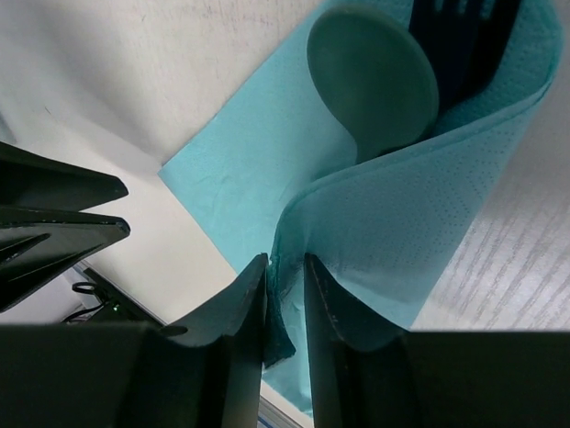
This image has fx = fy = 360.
**Question:** Need depth of point x=17, y=61 from the camera.
**Answer:** roughly 27.5cm

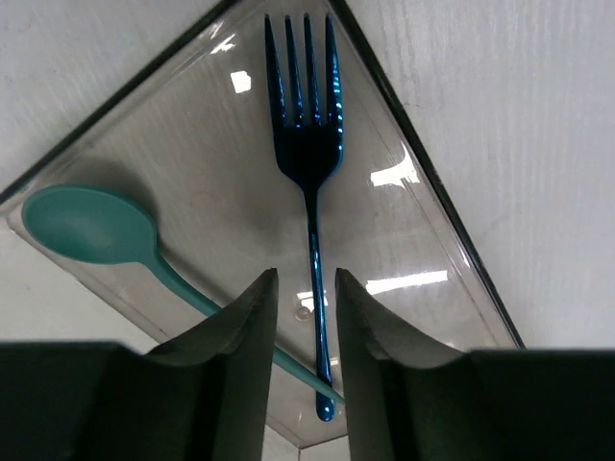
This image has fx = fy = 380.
**Question:** Need depth of point x=493, y=157 from the camera.
**Answer:** roughly 13.5cm

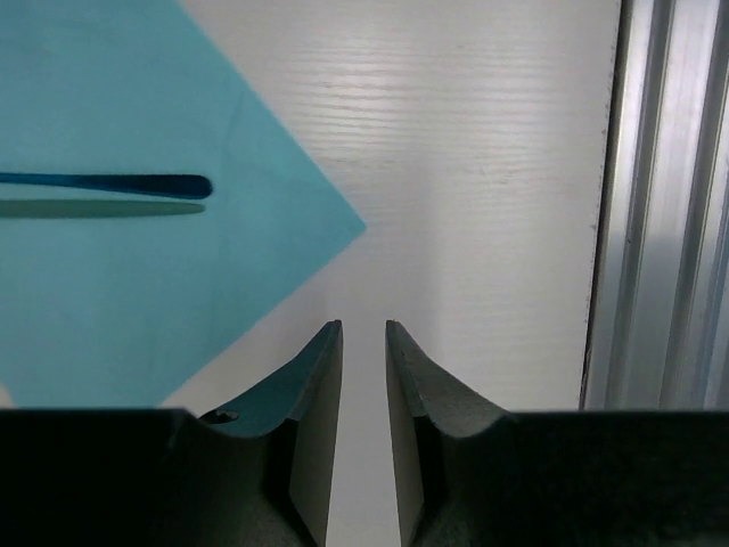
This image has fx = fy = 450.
**Question:** Need depth of point x=316, y=137 from the camera.
**Answer:** roughly 20.4cm

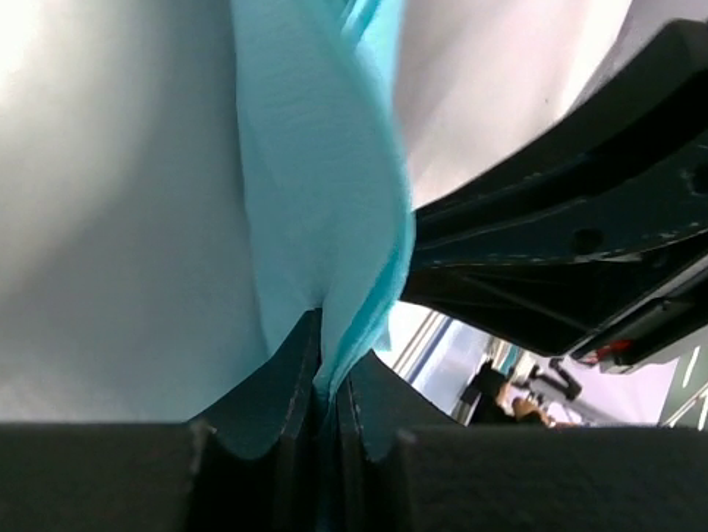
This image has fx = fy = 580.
**Question:** Need depth of point x=123, y=377 from the camera.
**Answer:** roughly 12.9cm

